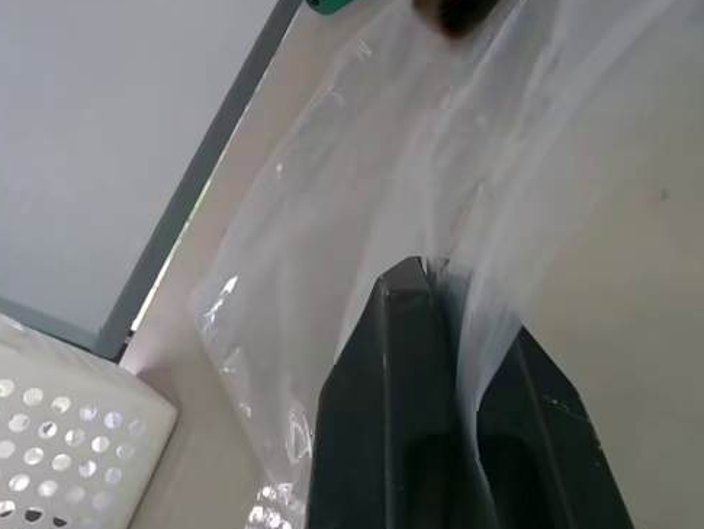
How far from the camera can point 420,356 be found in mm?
66

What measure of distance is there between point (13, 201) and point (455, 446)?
71.9 cm

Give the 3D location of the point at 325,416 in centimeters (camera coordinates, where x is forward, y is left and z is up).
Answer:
(6.3, 0.3, -1.7)

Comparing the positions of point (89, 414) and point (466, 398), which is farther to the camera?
point (89, 414)

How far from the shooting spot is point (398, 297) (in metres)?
0.07

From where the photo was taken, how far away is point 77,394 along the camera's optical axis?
300 mm

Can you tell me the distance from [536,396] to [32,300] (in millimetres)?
754

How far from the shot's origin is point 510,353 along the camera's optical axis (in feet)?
0.22

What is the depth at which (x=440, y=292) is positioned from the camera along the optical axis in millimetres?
76

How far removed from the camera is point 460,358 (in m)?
0.07

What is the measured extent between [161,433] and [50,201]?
0.45 m

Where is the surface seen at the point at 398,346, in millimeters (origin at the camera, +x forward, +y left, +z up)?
(67, -5, -10)

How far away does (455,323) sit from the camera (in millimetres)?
74

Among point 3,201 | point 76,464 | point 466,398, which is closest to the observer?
point 466,398

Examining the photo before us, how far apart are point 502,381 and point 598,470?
13 mm

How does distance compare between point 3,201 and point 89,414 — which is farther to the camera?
point 3,201

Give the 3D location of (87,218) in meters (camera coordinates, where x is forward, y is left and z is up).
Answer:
(0.702, 0.319, 0.056)

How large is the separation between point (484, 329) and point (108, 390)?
288 mm

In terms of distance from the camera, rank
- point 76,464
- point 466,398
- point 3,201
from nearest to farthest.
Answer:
point 466,398 → point 76,464 → point 3,201

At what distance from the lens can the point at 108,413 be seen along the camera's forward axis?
12.34 inches

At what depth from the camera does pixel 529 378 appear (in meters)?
0.07

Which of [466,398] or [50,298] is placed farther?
[50,298]

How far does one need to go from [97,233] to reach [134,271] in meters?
0.07
